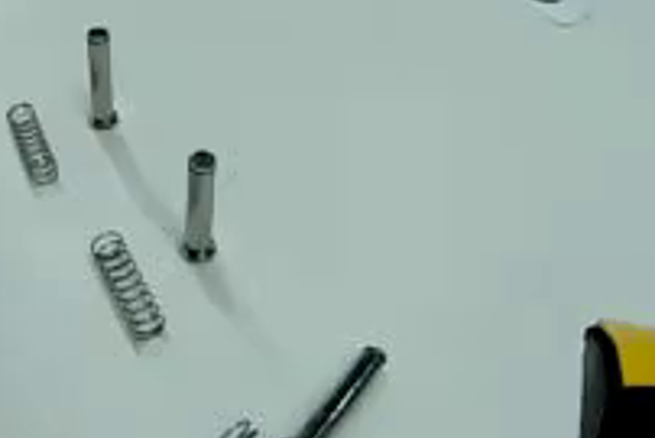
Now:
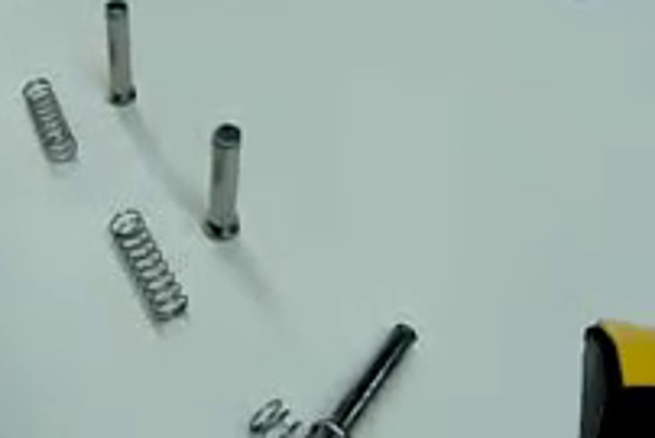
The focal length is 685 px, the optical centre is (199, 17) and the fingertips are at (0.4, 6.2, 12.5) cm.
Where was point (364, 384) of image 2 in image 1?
[332, 404]
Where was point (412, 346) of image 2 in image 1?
[381, 368]
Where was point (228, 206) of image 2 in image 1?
[204, 230]
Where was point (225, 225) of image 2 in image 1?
[201, 248]
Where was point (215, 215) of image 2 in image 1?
[191, 239]
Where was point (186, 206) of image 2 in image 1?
[164, 228]
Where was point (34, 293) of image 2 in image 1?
[16, 311]
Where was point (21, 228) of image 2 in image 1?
[6, 248]
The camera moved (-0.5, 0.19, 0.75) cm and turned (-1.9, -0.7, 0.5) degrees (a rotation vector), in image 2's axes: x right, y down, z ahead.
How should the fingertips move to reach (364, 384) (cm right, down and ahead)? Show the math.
Same point in image 1: (332, 404)
Lens distortion: too large to triangulate
Depth by eye ≈ 22.0 cm
Right of the camera ≈ 6.0 cm
Down from the camera ≈ 13.4 cm
Offset = (right, down, depth) - fingertips = (6.0, 13.4, 22.0) - (0.4, 6.2, 12.5) = (5.6, 7.2, 9.5) cm
Would closing now pinch that exact spot? no
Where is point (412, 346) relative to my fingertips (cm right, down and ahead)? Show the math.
Same point in image 1: (381, 368)
Lens distortion: too large to triangulate
Depth by eye ≈ 24.0 cm
Right of the camera ≈ 8.4 cm
Down from the camera ≈ 13.0 cm
Offset = (right, down, depth) - fingertips = (8.4, 13.0, 24.0) - (0.4, 6.2, 12.5) = (8.0, 6.8, 11.5) cm
Would closing now pinch that exact spot? no
